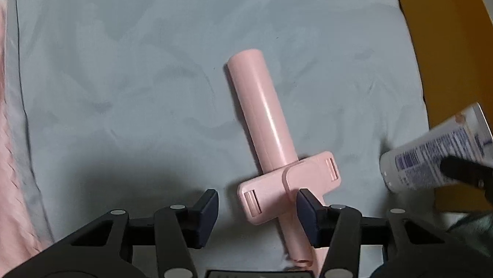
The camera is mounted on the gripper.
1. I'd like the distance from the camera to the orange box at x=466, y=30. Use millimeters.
approx. 210 millimeters
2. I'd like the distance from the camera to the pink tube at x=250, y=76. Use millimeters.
approx. 172 millimeters
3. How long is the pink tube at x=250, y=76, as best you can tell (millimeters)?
approx. 79 millimeters
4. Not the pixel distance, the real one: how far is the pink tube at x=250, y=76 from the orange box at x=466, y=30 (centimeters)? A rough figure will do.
approx. 23 centimeters
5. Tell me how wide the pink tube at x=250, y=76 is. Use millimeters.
approx. 24 millimeters
